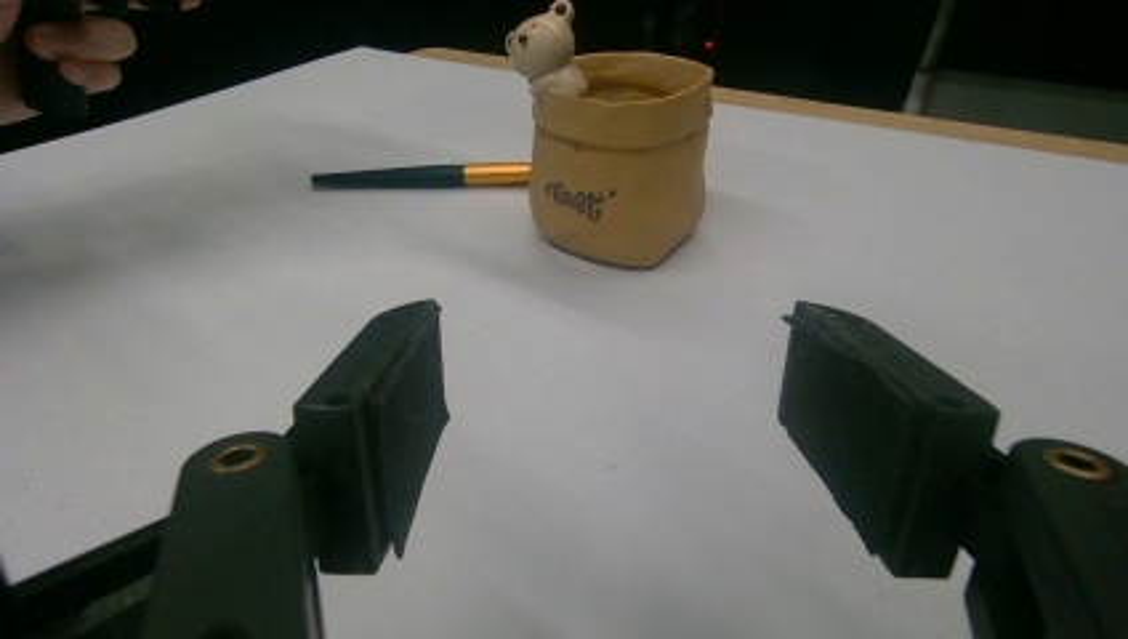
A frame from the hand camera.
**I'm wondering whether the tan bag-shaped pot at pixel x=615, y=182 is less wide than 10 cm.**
yep

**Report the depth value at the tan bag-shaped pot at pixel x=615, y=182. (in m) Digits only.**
0.240

